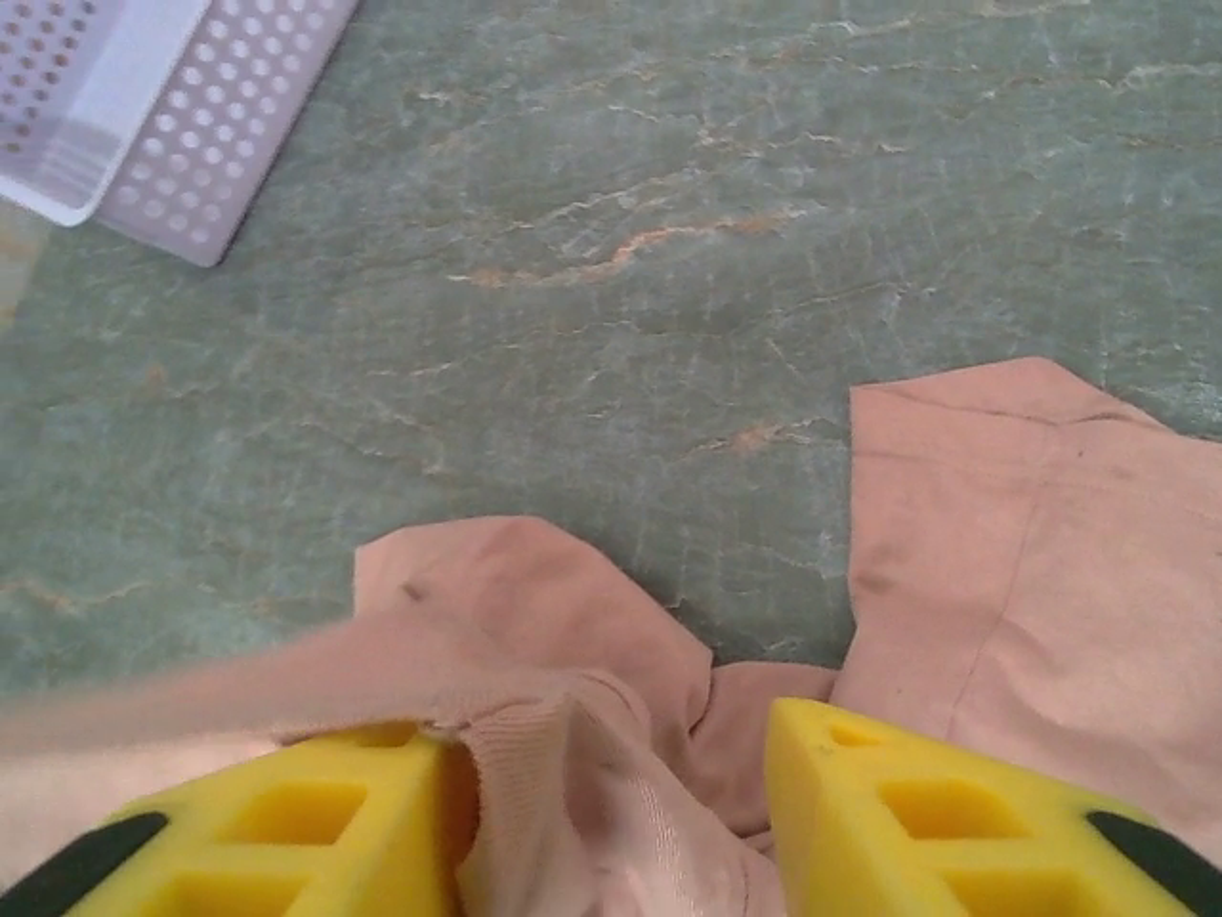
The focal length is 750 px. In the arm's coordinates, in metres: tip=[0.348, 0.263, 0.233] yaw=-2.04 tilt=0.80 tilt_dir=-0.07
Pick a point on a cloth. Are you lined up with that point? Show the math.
Cloth: pixel (1037, 558)
Where the gripper would land, going straight down: (823, 682)
Gap right in the picture ≈ 0.075 m
Gap up in the picture ≈ 0.040 m
Picture right, in the arm's axes = (cos(yaw), sin(yaw)) = (cos(-2.04), sin(-2.04)) = (-0.452, -0.892)
Picture up, in the arm's axes = (-sin(yaw), cos(yaw)) = (0.892, -0.452)
Move = gap right × picture right + gap up × picture up = 0.075 × (-0.452, -0.892) + 0.040 × (0.892, -0.452) = (0.002, -0.085) m
Target = tip + move = (0.348, 0.263) + (0.002, -0.085) = (0.350, 0.178) m
Distance to move = √(0.002² + (-0.085)²) = 0.085 m
Lined up (within 0.02 m)? 0.085 ≥ 0.02, so no
